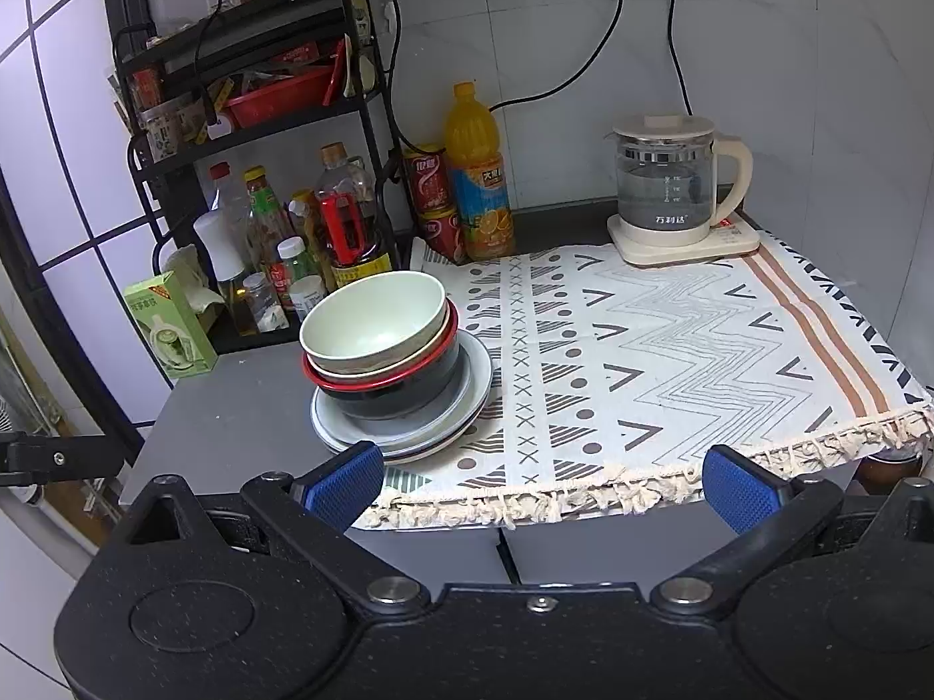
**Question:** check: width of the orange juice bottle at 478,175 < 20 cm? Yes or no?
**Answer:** yes

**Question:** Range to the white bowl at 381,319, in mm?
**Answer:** 519

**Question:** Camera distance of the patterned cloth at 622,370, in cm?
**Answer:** 53.8

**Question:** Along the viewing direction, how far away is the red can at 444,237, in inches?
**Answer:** 29.9

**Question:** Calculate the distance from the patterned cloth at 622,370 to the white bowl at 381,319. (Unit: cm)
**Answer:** 26.7

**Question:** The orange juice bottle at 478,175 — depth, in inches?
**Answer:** 27.2

